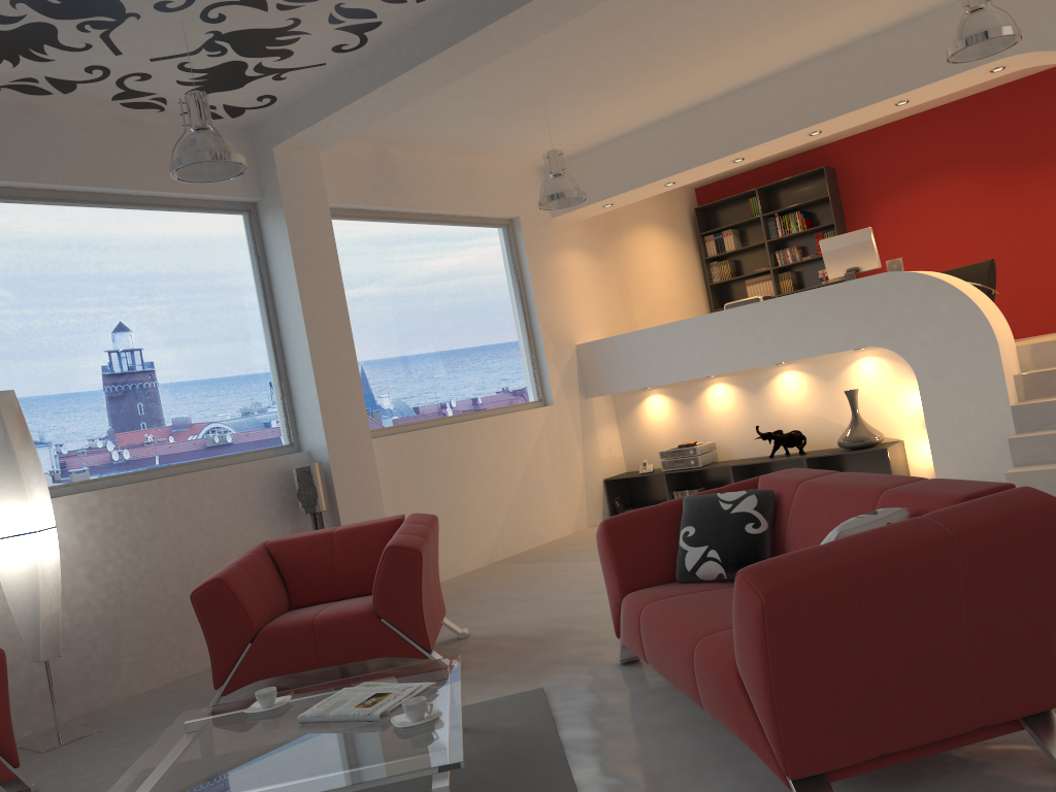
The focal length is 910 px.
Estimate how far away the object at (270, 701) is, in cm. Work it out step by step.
Endpoints: (245, 709), (289, 701)
Actual span ~ 16.3 cm
Apparent span = sqrt((289 - 245)**2 + (709 - 701)**2) = 45 px
Depth = focal length * actual span / apparent span = 910 * 16.3 / 45 = 329.6 cm
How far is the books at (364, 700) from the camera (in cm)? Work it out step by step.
Endpoints: (298, 720), (431, 683)
Actual span ~ 48.0 cm
Apparent span = sqrt((431 - 298)**2 + (720 - 683)**2) = 138 px
Depth = focal length * actual span / apparent span = 910 * 48.0 / 138 = 316.5 cm
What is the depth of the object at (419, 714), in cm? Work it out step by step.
Endpoints: (390, 722), (438, 709)
Actual span ~ 15.7 cm
Apparent span = sqrt((438 - 390)**2 + (722 - 709)**2) = 50 px
Depth = focal length * actual span / apparent span = 910 * 15.7 / 50 = 285.7 cm
